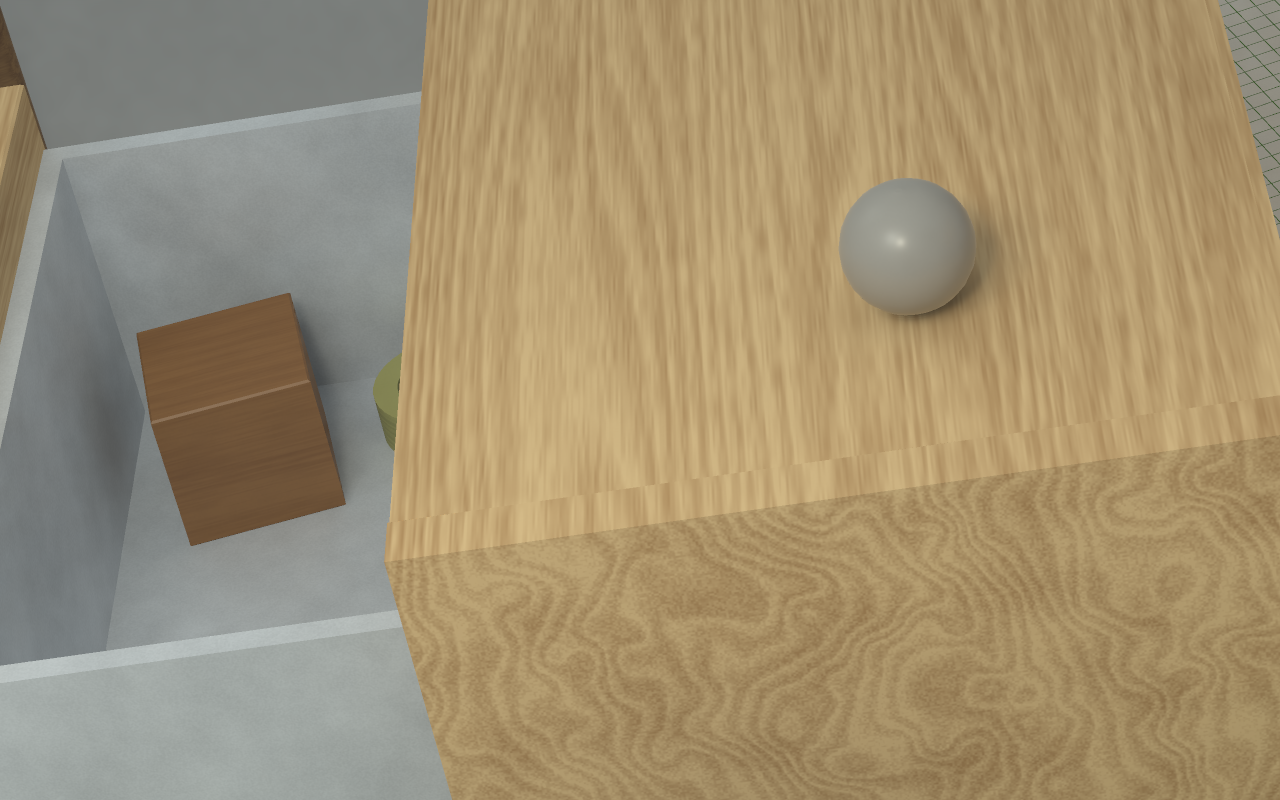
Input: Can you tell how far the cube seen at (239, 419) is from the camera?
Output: 1275 millimeters.
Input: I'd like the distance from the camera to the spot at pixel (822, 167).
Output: 1130 millimeters.
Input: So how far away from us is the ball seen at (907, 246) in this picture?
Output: Somewhere near 1034 millimeters.
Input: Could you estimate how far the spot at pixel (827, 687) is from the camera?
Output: Somewhere near 1042 millimeters.
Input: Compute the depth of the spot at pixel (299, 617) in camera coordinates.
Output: 1260 millimeters, roughly.
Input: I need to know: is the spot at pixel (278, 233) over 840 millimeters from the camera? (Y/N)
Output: Y
